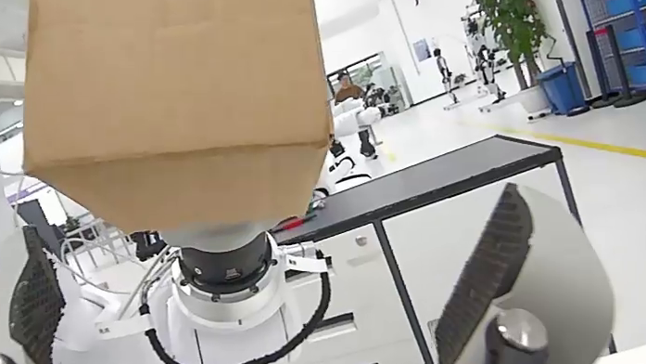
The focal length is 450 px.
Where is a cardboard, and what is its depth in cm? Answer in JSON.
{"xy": [175, 86], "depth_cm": 11.3}
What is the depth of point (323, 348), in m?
1.015
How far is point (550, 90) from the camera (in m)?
4.573
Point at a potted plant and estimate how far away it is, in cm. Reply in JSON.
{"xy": [505, 5], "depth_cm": 461.5}
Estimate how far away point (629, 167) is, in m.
2.846
